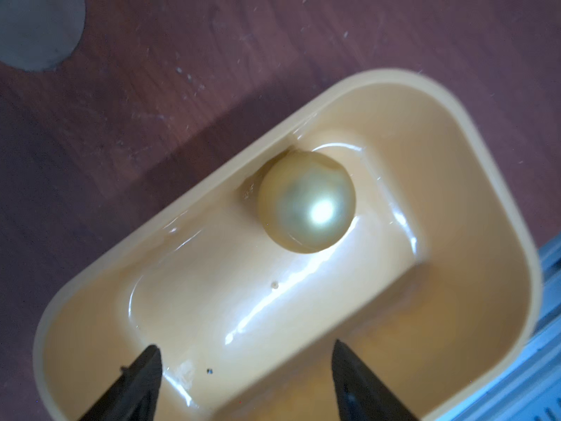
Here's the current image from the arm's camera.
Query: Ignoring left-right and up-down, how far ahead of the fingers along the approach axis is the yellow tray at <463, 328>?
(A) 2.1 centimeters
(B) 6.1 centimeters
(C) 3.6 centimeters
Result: C
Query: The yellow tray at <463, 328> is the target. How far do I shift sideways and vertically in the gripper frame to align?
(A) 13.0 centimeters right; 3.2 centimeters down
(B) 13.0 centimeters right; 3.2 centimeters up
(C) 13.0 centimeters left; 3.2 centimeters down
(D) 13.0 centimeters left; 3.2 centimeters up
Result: A
